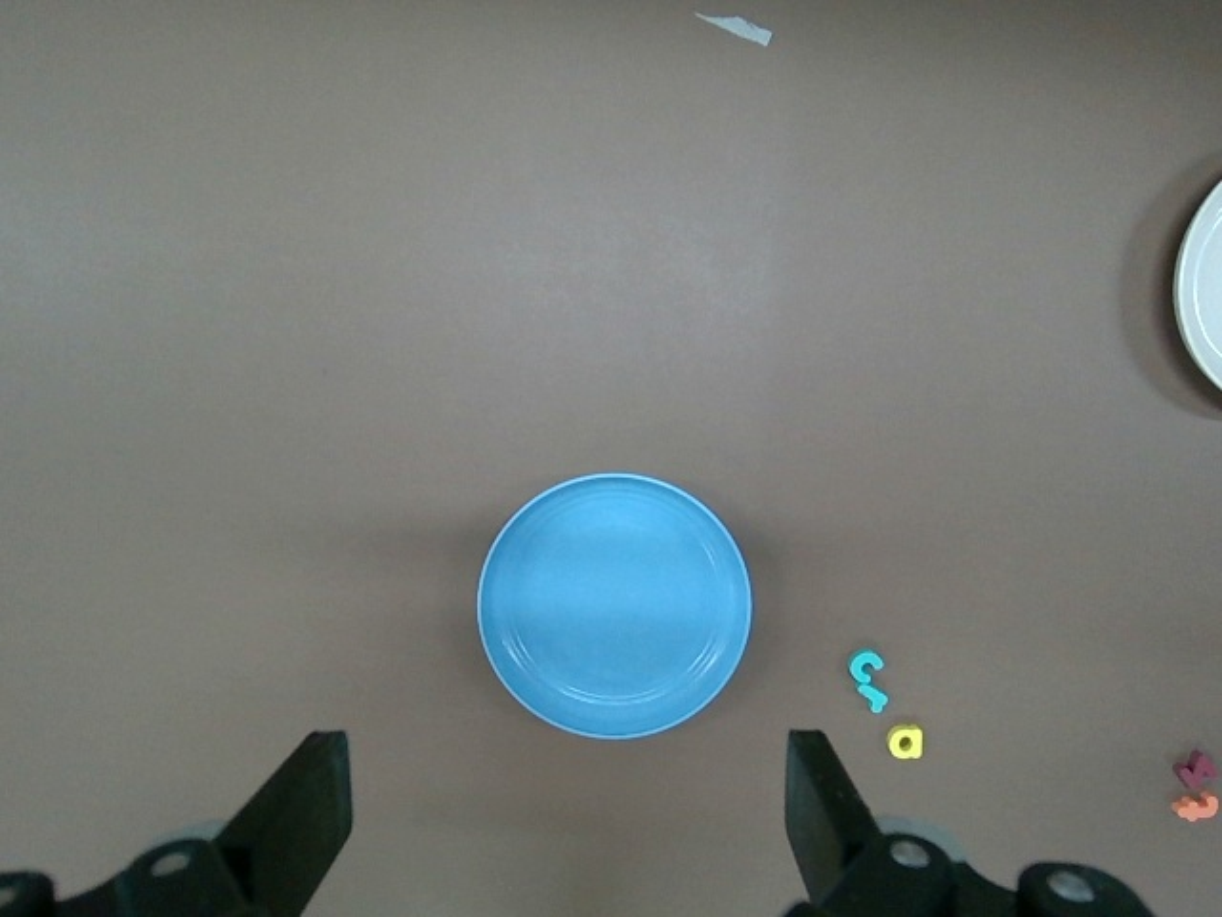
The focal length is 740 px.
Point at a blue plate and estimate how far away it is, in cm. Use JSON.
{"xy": [613, 583], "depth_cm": 55.6}
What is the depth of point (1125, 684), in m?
0.569
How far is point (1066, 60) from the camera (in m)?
0.514
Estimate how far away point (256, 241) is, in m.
0.531
